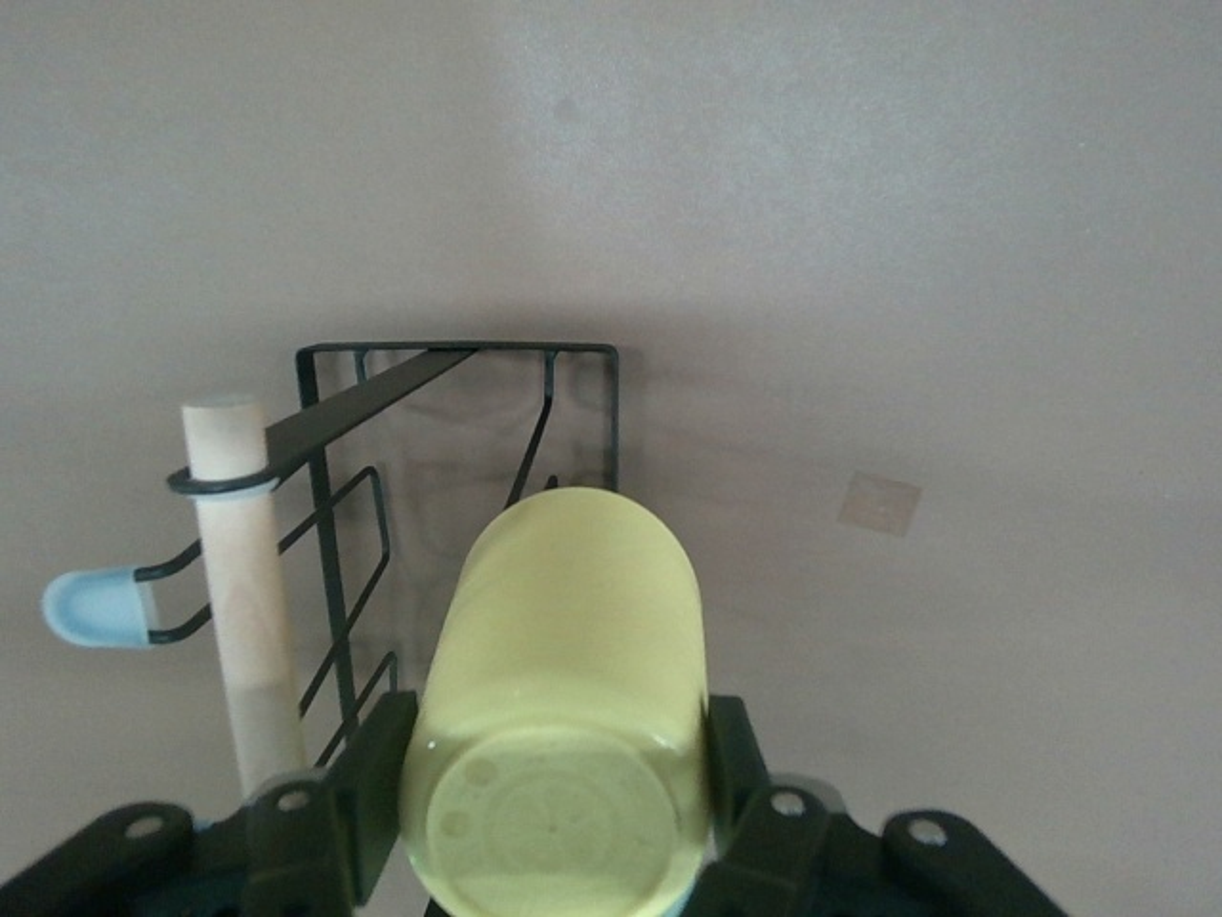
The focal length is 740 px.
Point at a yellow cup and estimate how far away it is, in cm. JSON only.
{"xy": [554, 791], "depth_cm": 12.4}
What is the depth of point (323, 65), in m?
0.276
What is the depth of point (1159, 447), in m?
0.295
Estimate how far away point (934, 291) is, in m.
0.285
